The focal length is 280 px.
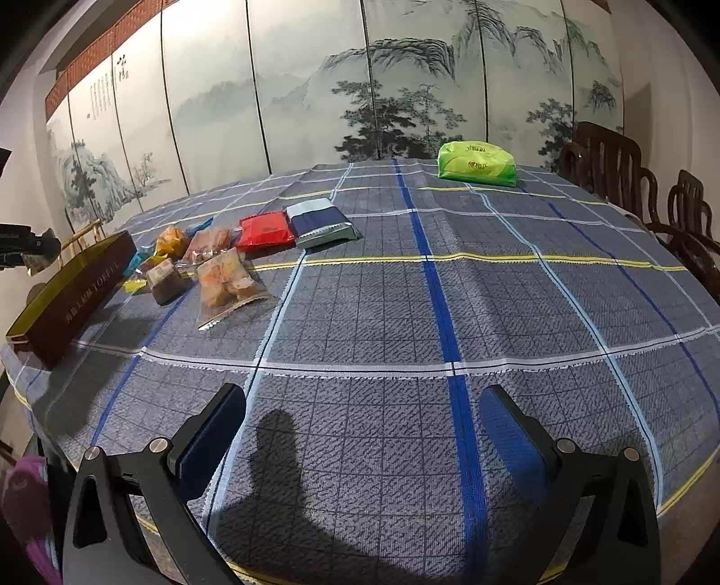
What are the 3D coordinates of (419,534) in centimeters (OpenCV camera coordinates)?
(2.0, 8.2, 7.2)

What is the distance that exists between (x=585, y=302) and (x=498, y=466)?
0.143m

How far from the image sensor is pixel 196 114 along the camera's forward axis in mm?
906

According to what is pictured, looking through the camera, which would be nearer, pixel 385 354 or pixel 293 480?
pixel 293 480

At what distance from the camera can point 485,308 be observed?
0.533 feet

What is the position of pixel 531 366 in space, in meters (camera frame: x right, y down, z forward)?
(0.089, 0.032, 0.123)

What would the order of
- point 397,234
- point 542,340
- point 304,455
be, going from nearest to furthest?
point 304,455, point 542,340, point 397,234

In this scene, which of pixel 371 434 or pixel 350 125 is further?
pixel 350 125

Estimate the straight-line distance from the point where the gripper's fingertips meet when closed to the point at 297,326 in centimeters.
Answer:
6.0

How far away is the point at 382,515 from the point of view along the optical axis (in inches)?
3.13

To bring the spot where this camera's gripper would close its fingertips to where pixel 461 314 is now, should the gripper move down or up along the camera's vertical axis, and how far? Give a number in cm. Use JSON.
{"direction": "up", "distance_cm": 3.1}

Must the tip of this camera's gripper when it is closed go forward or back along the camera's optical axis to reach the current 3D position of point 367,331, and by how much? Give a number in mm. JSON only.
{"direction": "forward", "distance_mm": 30}

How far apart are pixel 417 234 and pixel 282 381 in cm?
18.4

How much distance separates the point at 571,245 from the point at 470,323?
181 millimetres

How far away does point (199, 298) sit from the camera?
0.207 m

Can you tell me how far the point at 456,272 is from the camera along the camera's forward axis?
0.197m

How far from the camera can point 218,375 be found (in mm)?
140

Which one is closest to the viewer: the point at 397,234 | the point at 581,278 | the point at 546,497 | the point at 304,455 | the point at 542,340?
the point at 546,497

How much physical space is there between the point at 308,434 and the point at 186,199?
79.4 centimetres

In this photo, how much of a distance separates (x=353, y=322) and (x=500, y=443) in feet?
0.352

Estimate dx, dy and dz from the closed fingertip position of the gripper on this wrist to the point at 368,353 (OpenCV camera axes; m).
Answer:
(0.003, -0.011, 0.016)

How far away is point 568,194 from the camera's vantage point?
37.0cm

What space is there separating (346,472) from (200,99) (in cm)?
148.5

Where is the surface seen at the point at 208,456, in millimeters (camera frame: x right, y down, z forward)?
(-49, 49, 69)

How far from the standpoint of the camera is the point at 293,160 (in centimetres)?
107.9

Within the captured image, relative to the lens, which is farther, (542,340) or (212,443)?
(542,340)

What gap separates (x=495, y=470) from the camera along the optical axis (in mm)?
86
